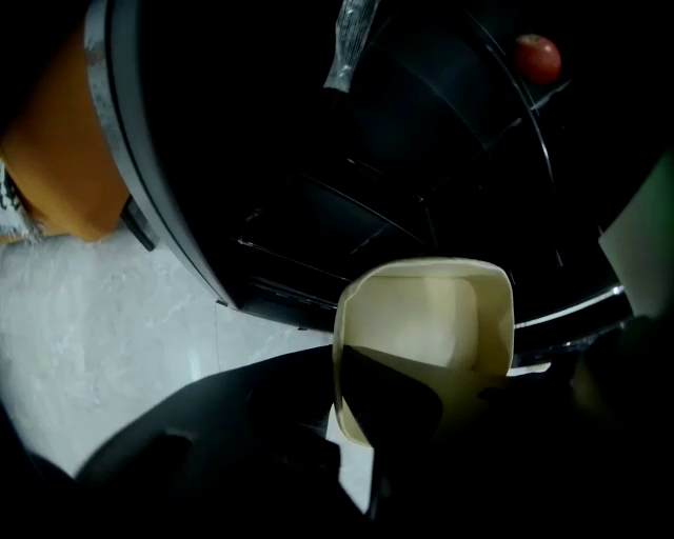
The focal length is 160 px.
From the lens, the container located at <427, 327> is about 0.127 m away.
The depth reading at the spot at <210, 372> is 0.258 m.
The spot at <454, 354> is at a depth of 0.128 m.
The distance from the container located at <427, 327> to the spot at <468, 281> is 0.067 m.
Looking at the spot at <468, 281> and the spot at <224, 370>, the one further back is the spot at <224, 370>.
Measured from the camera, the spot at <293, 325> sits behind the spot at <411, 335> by 0.215 m.
